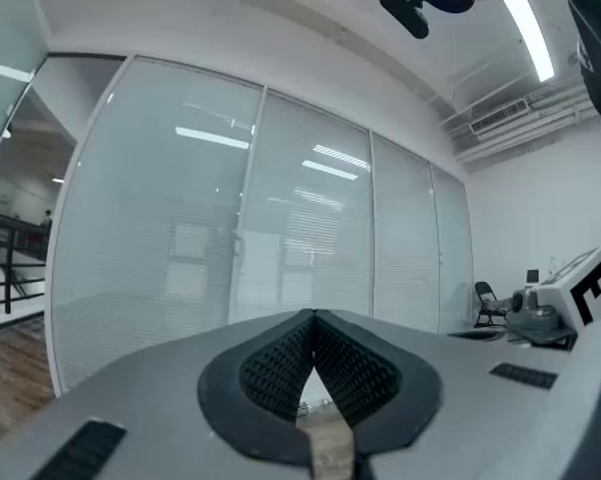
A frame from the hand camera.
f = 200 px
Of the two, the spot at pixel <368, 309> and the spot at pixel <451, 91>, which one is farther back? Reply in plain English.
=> Comparing the spot at pixel <368, 309> with the spot at pixel <451, 91>, the object at greater depth is the spot at pixel <451, 91>.
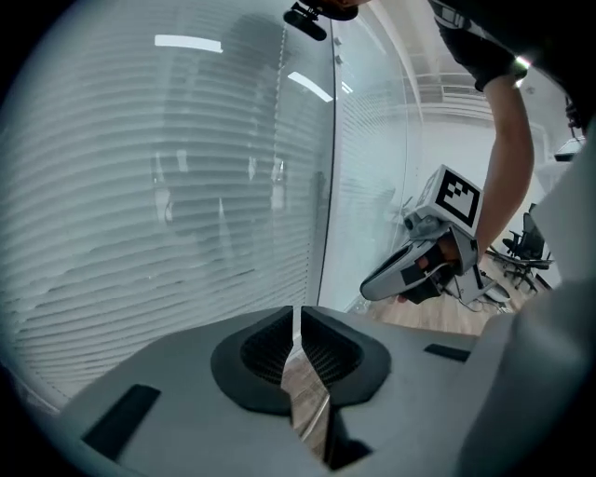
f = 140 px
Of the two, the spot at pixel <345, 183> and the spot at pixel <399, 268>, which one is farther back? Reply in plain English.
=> Comparing the spot at pixel <345, 183> with the spot at pixel <399, 268>, the object at greater depth is the spot at pixel <345, 183>.
